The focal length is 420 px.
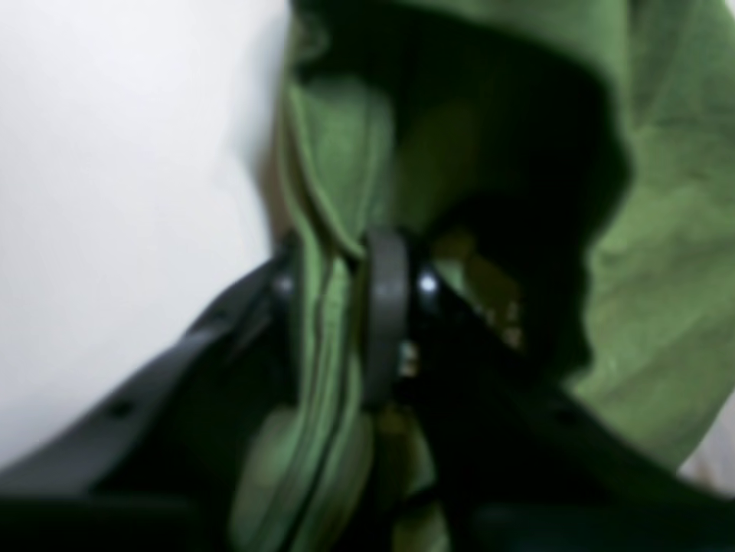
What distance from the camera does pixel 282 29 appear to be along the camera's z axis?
4.44 inches

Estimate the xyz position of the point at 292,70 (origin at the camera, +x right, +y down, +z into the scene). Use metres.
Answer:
(-0.020, -0.054, 0.108)

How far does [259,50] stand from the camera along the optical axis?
110 mm

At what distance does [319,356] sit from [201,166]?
0.058 m

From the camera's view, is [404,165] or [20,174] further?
[404,165]

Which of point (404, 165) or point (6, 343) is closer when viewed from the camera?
point (6, 343)

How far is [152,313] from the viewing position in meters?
0.103

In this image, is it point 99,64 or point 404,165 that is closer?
point 99,64

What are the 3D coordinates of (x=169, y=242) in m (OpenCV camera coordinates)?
(-0.051, -0.009, 0.104)

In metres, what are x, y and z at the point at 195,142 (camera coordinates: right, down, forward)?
(-0.044, -0.034, 0.105)

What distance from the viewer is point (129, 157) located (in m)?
0.098

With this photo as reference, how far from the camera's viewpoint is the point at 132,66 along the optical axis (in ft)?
0.316

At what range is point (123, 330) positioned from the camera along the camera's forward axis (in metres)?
0.100

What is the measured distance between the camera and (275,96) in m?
0.112

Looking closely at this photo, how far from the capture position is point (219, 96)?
106 mm

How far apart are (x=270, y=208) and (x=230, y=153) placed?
18mm

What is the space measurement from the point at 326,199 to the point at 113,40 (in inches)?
2.45

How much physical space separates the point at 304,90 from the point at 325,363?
7.1 cm

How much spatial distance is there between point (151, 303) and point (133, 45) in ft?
0.205

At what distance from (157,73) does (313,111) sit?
0.128 feet

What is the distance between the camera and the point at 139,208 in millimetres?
100
